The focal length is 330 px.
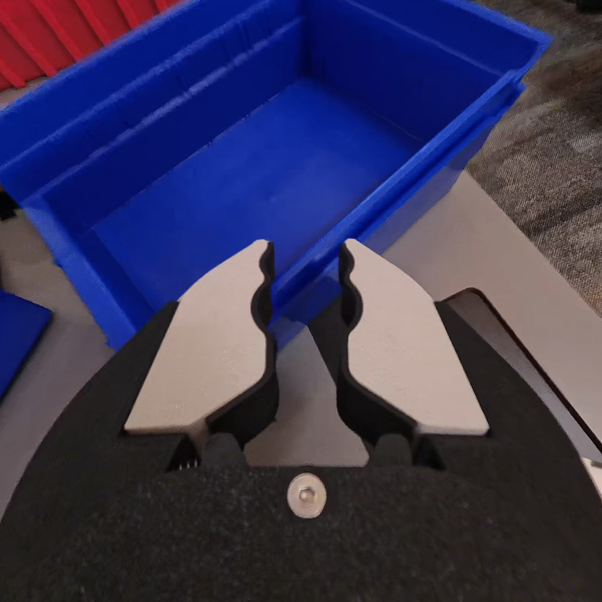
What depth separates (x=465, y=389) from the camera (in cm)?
7.1

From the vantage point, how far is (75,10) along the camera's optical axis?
10.79 inches

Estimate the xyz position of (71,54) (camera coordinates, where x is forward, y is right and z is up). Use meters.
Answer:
(0.299, -0.224, 0.243)

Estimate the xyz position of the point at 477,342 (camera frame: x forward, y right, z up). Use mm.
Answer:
(82, 44, -9)

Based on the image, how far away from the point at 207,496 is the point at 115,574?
13 millimetres

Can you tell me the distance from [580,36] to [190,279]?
1.993m

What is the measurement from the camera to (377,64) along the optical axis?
25.1cm

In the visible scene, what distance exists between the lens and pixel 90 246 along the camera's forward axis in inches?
9.75

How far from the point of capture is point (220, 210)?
0.280 meters

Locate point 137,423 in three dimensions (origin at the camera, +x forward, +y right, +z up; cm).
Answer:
(6.7, -3.1, -2.3)

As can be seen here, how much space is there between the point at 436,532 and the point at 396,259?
0.800 feet

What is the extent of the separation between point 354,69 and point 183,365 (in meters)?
0.305

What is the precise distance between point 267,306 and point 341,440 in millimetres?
163

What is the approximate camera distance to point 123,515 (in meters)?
0.052

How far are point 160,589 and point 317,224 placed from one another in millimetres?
244

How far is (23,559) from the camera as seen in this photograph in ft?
0.169

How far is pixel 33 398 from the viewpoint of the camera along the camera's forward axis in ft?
0.886

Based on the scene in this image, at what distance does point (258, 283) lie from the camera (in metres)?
0.101
